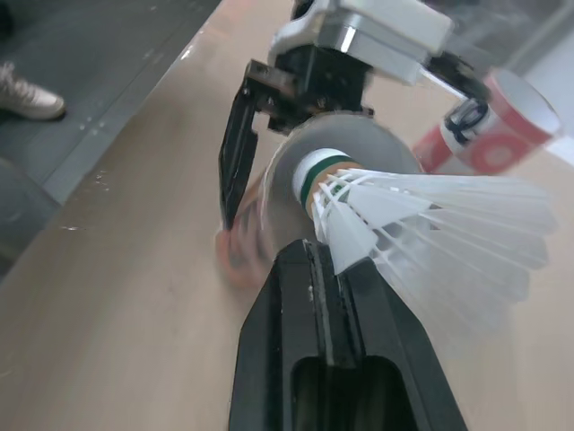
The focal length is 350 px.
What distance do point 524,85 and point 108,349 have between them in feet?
1.08

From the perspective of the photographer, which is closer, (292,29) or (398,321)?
(398,321)

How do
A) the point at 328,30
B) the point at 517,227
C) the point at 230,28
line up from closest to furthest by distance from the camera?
the point at 517,227
the point at 328,30
the point at 230,28

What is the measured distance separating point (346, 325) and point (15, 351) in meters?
0.18

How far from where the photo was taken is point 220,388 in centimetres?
19.5

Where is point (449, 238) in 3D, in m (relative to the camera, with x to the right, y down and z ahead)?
(0.045, 0.006, 0.096)

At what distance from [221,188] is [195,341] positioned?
3.64 inches

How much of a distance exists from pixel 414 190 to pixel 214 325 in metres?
0.16

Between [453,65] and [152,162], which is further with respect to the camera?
[152,162]

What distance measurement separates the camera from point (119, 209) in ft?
0.73

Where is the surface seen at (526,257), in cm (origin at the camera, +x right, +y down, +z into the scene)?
(6.5, 1.1, 9.4)

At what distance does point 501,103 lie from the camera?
25.1 cm

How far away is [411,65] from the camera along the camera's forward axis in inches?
5.53

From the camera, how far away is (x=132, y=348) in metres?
0.19

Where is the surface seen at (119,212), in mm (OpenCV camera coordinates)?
(-105, -3, 222)

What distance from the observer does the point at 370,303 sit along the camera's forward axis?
6.5 cm

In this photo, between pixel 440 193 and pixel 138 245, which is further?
pixel 138 245

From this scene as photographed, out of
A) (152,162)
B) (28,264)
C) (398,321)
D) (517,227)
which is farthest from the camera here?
(152,162)

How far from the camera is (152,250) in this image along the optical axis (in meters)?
0.22

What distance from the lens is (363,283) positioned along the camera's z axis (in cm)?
7.0

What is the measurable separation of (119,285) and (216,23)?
29.4 centimetres

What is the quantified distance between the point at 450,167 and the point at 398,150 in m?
0.17

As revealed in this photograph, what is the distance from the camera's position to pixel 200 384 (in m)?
0.19
